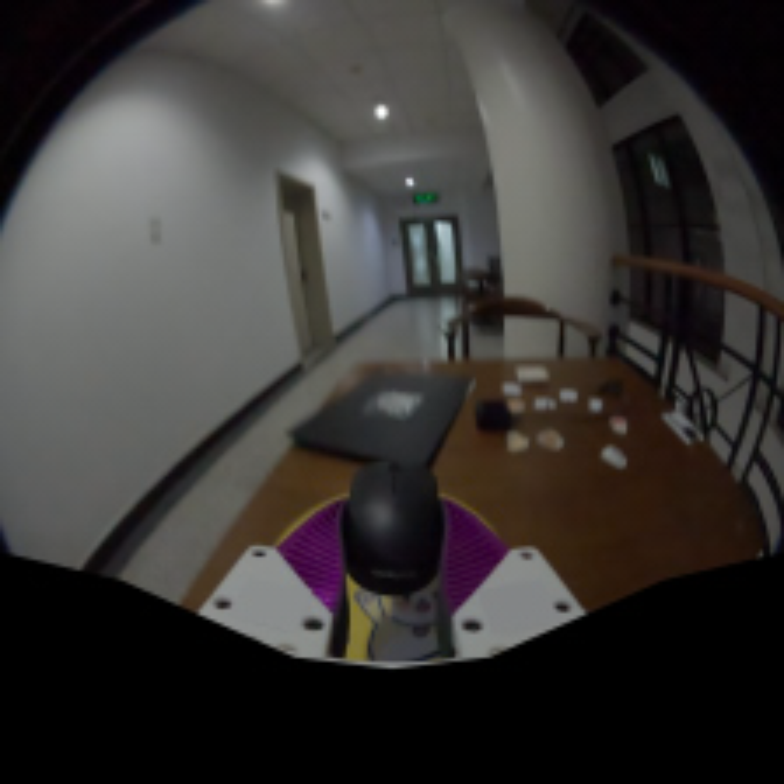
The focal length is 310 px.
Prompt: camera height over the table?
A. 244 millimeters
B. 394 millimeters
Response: A

